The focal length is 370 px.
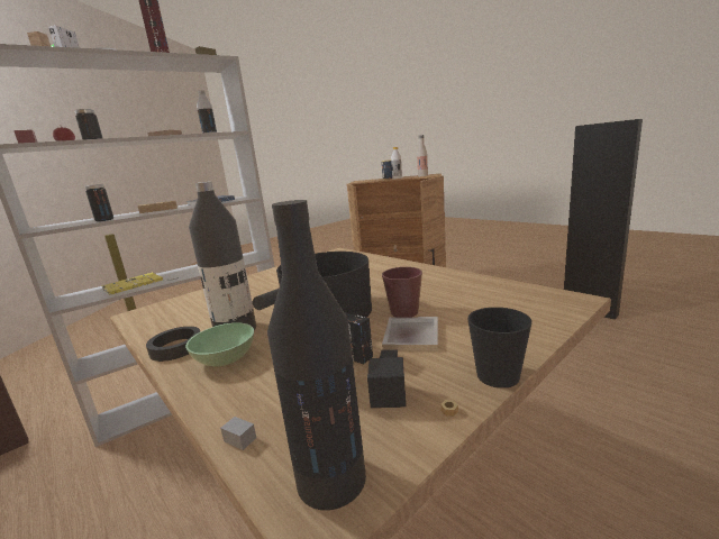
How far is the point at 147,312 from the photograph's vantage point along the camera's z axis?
3.116 feet

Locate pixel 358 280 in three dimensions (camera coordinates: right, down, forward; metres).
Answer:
(-0.001, 0.022, 0.752)

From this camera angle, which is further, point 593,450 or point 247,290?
point 593,450

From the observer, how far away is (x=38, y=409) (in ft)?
6.117

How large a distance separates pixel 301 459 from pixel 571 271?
234.3 cm

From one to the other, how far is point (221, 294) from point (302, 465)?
44.7 centimetres

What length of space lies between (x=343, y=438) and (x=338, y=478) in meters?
0.044

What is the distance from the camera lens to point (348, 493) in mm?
373

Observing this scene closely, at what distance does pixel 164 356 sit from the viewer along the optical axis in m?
0.694

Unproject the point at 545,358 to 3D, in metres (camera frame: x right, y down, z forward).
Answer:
(0.292, 0.140, 0.584)

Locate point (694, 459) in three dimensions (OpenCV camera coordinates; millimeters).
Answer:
(1102, 626, 1223)

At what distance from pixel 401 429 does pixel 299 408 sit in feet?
0.608

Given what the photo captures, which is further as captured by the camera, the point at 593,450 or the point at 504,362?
the point at 593,450

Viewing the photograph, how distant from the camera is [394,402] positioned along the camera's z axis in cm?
50.5

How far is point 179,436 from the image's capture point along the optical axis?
1574 mm

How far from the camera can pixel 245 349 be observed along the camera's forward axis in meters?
0.653

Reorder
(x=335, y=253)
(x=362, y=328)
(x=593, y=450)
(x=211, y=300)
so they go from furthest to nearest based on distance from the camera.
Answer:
(x=593, y=450), (x=335, y=253), (x=211, y=300), (x=362, y=328)

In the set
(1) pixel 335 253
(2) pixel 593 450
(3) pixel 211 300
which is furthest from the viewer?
(2) pixel 593 450

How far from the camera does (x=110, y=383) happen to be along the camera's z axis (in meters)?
2.033

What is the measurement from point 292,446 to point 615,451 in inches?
55.04

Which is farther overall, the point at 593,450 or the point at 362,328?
the point at 593,450

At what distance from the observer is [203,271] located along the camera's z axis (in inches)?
28.23

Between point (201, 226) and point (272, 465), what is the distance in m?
0.442
